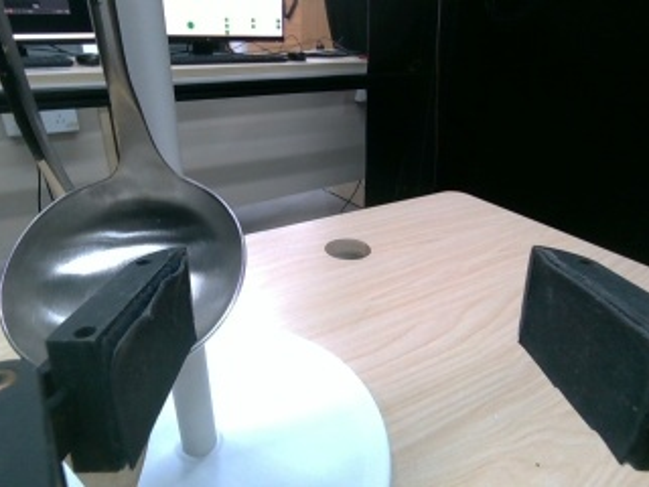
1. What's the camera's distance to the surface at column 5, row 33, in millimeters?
Approx. 126mm
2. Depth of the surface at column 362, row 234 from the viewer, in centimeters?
Approx. 51.2cm
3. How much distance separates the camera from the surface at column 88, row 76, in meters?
Approx. 1.166m
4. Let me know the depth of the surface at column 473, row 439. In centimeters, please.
Approx. 26.1cm
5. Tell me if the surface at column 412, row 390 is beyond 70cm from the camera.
No
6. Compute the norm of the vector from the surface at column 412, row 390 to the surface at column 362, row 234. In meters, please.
Approx. 0.244m
